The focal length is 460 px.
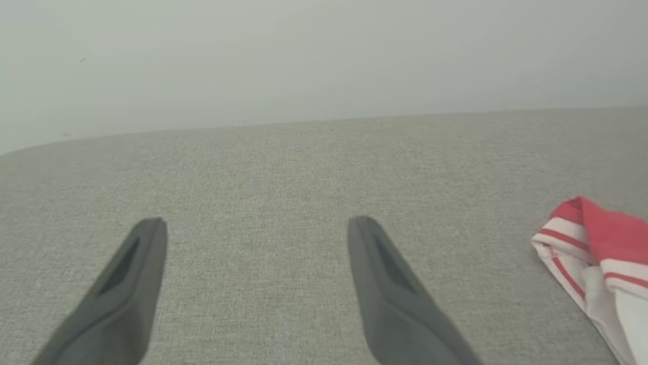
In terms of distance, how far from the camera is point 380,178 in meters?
0.37

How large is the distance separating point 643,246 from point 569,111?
26.9 centimetres

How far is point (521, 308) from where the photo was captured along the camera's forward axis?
0.25 metres

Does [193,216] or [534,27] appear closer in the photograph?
[193,216]

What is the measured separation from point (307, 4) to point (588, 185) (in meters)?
0.40

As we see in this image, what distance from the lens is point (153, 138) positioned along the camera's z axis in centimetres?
48.4

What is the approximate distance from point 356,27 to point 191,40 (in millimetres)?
221

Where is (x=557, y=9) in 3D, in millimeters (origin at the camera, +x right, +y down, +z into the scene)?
(299, -221, 619)

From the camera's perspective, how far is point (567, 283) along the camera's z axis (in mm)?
262

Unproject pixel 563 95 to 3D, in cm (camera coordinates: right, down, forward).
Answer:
(33.6, -12.3, 67.8)

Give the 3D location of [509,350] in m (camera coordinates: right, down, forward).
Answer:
(0.092, 0.083, 0.232)

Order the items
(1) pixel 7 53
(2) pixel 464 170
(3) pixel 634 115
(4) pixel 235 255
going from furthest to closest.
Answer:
(1) pixel 7 53 > (3) pixel 634 115 > (2) pixel 464 170 > (4) pixel 235 255

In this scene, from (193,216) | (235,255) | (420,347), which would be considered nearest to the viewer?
(420,347)

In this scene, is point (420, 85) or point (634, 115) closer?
point (634, 115)

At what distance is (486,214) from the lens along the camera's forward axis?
1.050 feet

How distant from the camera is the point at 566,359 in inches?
8.96

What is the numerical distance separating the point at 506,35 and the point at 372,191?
400 mm

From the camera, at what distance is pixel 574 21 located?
24.65 inches

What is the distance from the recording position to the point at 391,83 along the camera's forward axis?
657mm

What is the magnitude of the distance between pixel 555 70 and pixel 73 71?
67.4 centimetres

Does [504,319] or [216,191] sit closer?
[504,319]

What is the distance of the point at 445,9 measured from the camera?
0.61 meters

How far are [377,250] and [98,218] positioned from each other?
0.996ft
